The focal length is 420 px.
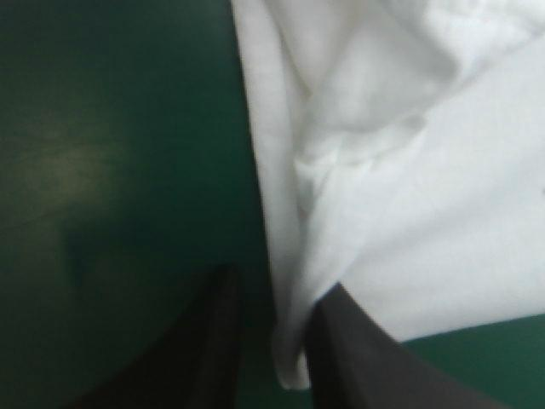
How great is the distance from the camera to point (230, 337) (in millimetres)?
95

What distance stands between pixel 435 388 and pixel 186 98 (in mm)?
73

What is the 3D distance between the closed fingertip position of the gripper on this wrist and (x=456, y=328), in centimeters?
5.3

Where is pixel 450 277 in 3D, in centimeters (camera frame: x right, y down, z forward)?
(4.9, 2.6, 11.6)

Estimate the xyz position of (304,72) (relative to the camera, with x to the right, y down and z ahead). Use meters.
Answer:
(0.008, -0.025, 0.093)

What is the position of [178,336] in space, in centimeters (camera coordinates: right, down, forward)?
(-1.7, 2.9, 8.1)

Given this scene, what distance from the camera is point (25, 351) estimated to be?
0.364ft

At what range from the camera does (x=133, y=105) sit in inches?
3.73

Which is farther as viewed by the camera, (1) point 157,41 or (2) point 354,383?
(1) point 157,41

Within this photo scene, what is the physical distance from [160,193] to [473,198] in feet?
0.260

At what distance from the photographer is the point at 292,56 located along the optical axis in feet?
0.304

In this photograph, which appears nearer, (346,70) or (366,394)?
(366,394)

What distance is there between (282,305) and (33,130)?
0.239ft

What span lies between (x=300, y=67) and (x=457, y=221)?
0.190 ft

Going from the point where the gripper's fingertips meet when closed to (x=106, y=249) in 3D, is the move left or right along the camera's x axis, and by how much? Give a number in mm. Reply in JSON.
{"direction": "left", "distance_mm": 42}

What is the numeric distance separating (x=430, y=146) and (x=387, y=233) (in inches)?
0.94

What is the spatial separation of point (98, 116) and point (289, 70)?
44mm

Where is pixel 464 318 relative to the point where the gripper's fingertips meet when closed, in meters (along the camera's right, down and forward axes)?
(0.054, 0.007, 0.000)

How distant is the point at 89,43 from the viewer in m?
0.090

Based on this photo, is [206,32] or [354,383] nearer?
[354,383]

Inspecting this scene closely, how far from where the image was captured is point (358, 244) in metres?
0.107

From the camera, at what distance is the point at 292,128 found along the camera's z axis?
0.098m

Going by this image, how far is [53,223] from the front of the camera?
101mm

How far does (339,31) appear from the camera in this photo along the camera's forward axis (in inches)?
3.56
